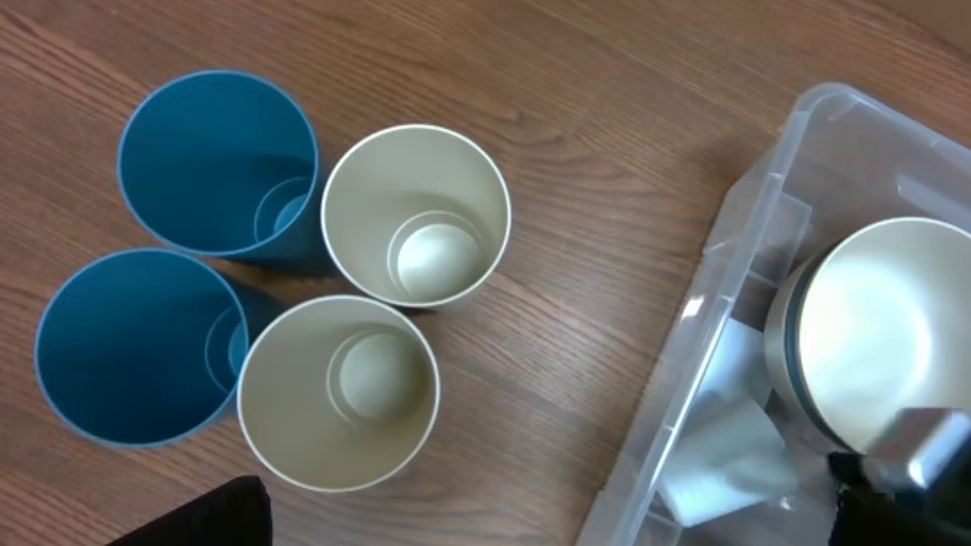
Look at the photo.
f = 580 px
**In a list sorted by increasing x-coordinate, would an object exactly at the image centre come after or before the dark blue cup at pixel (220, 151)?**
after

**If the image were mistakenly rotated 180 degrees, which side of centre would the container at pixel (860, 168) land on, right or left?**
left

